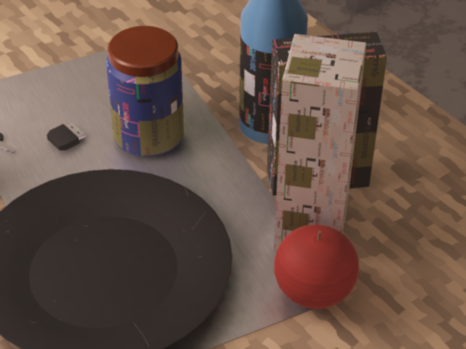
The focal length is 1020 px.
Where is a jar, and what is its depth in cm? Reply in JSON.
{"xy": [145, 90], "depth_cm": 103.0}
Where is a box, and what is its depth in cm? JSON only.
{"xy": [317, 132], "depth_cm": 89.0}
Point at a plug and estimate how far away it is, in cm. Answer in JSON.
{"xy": [65, 136], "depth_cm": 110.9}
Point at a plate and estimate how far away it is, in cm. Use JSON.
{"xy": [109, 262], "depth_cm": 98.4}
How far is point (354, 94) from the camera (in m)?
0.854
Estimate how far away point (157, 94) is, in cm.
103.8
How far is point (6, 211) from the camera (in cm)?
101.1
